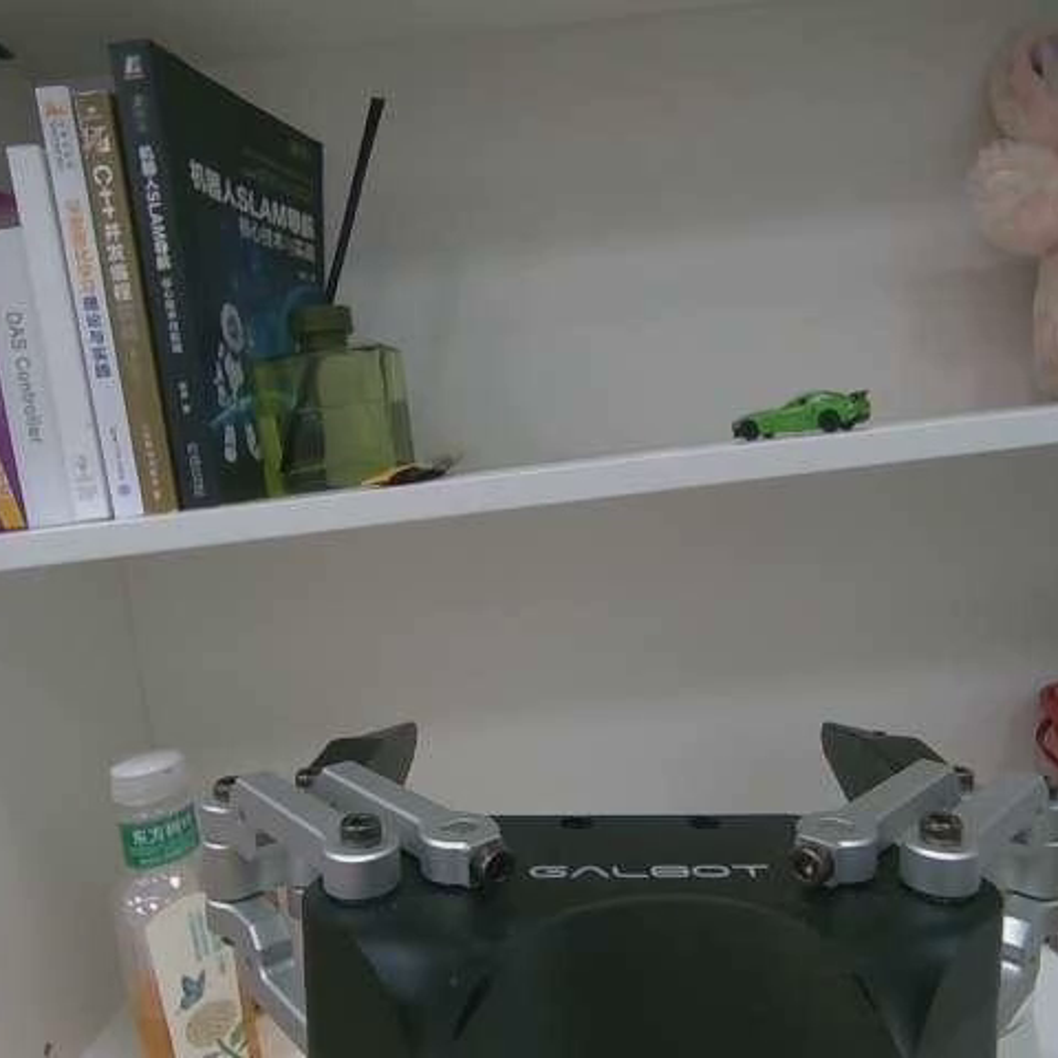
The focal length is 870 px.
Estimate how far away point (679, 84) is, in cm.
65.4
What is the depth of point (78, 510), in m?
0.497
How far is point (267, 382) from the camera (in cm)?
55.3
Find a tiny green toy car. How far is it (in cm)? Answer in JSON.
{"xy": [801, 415], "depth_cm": 50.9}
